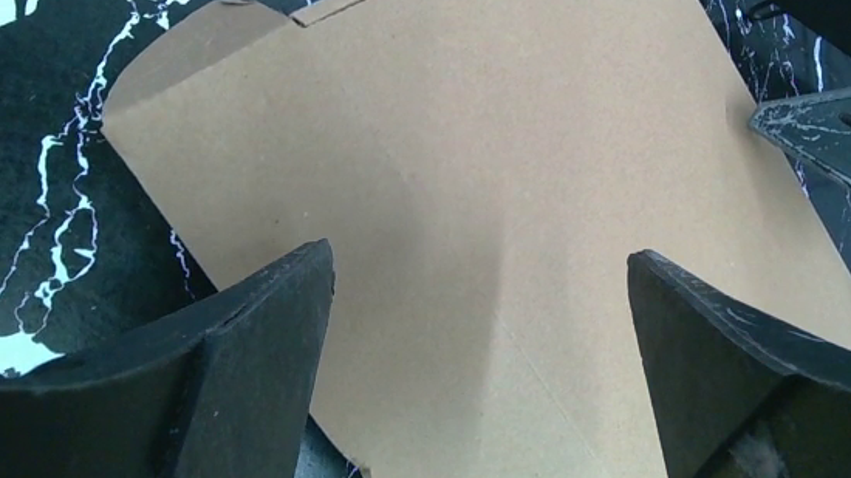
[request] Is the arm lined up on the cardboard @ (514, 112), give or take 4.6 cm? (yes/no)
[reply] yes
[request] find the forward offset of the cardboard @ (514, 112) from the fingertips along the tool axis
(Unit: cm) Roughly is fine.
[reply] approx. 8 cm
